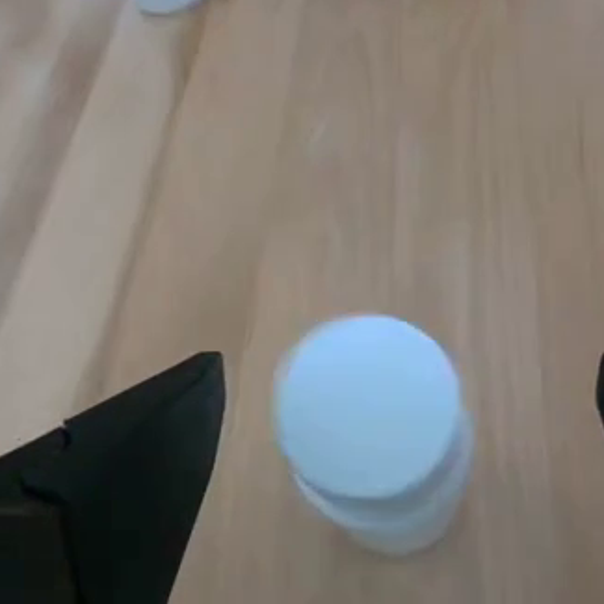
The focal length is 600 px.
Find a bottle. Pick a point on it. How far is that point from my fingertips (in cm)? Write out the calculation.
Where the fingertips would meet: pixel (408, 374), depth ~ 10.9 cm
Bottle: pixel (370, 422), depth ~ 11.2 cm
Forward = object depth - fingertip depth = 11.2 - 10.9 = 0.3 cm
Right of the fingertips ~ -0.7 cm
Down from the fingertips ~ 1.0 cm
Distance = sqrt(forward**2 + right**2 + down**2) = sqrt(0.3**2 + (-0.7)**2 + 1.0**2) = 1.3 cm
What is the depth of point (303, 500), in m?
0.17
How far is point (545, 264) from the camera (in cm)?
19.7
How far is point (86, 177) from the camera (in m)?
0.25
